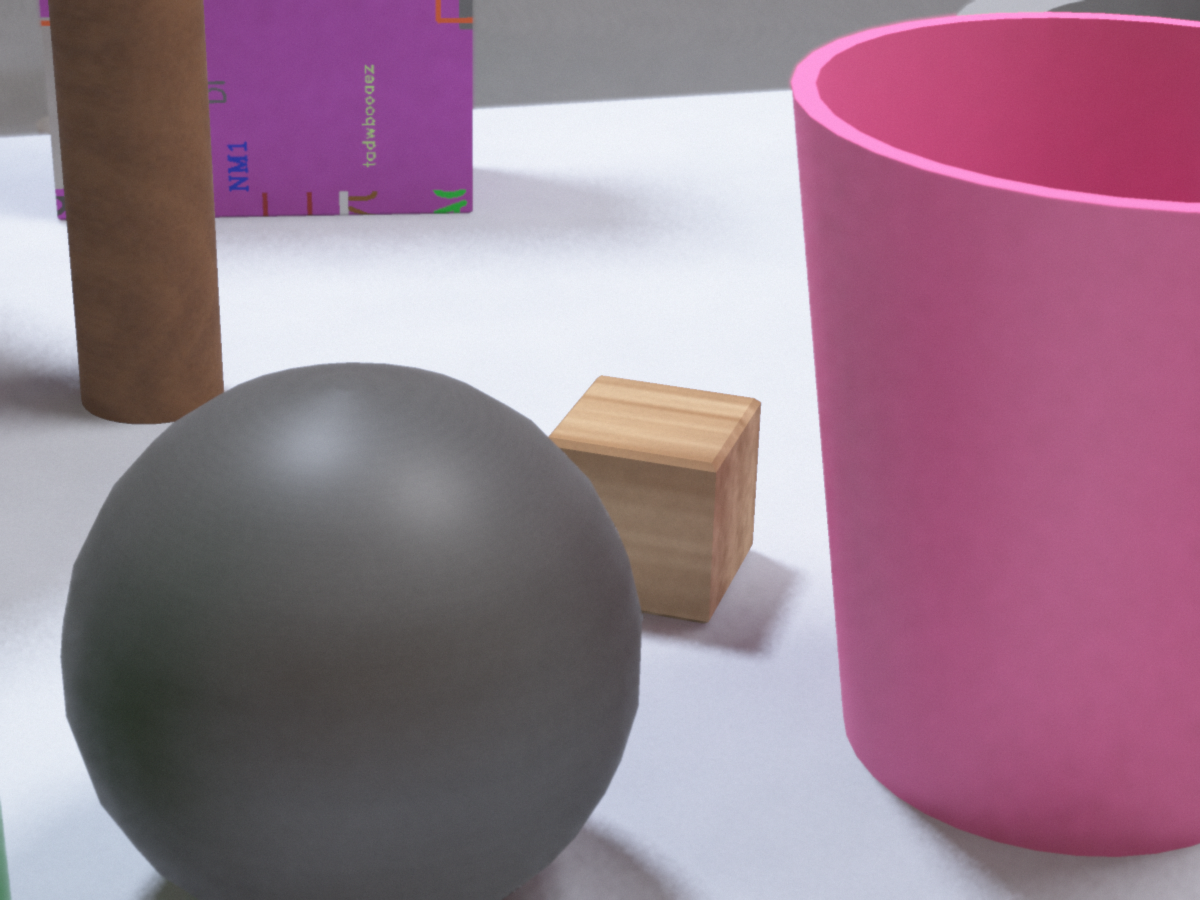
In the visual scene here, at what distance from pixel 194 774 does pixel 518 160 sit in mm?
322

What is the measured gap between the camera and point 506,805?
234 mm

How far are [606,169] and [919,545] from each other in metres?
0.275

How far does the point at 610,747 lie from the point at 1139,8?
309mm

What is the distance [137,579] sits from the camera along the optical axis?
233 mm

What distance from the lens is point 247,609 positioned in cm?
22.6

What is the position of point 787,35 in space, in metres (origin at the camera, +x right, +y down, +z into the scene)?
(0.260, -0.574, 3.074)

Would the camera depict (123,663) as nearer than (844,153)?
Yes

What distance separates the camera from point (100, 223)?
377mm

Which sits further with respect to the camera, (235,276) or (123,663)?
(235,276)

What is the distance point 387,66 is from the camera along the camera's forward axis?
0.480 metres

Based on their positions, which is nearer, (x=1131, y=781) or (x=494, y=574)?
(x=494, y=574)

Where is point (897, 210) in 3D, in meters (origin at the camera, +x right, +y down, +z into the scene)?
(0.033, -0.027, 0.248)

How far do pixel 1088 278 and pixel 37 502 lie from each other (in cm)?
19.3

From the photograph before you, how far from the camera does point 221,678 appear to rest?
0.226m

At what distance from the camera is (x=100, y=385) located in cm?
39.1

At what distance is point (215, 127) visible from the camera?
0.481 metres

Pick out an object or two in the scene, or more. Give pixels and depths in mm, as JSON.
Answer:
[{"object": "cube", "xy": [671, 484], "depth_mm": 323}]
